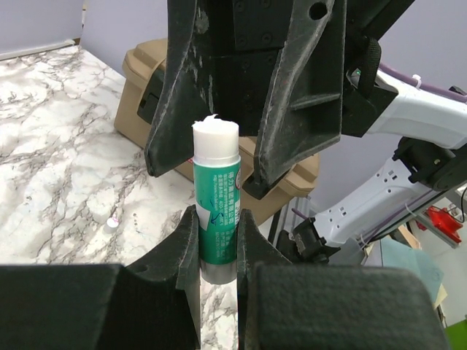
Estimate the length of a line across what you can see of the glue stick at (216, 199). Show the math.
True span ≈ 1.8 cm
Edge pixels: (195, 199), (239, 199)
Span in pixels = 239 − 195 = 44 px
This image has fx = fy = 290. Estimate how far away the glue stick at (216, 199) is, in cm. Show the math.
Depth = focal length × true span / span in pixels = 290 × 1.8 / 44 = 11.9 cm
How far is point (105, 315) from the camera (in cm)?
3.1
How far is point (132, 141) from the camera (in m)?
0.66
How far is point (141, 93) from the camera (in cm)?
55.0
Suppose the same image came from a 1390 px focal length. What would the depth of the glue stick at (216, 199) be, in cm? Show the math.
Depth = focal length × true span / span in pixels = 1390 × 1.8 / 44 = 56.9 cm
